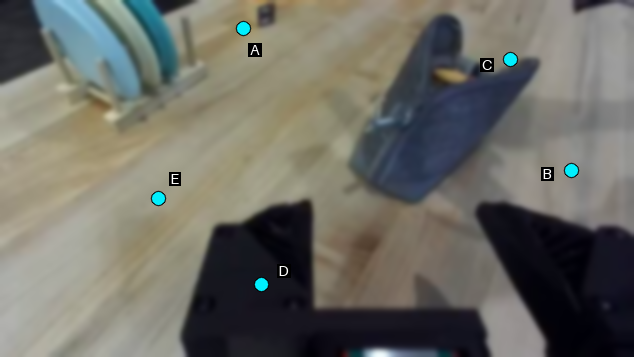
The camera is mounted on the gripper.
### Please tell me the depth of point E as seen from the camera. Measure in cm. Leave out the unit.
30.3

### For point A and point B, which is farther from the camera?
point A

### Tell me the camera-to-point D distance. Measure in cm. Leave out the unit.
10.8

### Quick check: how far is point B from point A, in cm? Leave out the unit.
44.2

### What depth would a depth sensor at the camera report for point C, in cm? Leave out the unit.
54.0

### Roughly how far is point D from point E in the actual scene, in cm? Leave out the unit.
22.8

